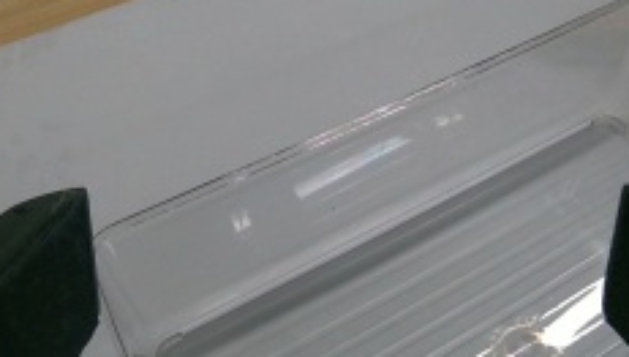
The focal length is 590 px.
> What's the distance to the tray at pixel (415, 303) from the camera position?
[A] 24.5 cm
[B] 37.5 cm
A
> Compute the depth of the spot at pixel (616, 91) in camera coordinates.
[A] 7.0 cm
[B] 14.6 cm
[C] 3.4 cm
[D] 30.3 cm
D
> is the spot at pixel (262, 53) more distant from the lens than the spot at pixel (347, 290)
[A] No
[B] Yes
B
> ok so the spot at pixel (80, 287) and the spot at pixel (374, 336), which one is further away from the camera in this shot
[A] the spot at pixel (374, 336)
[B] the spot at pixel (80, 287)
A
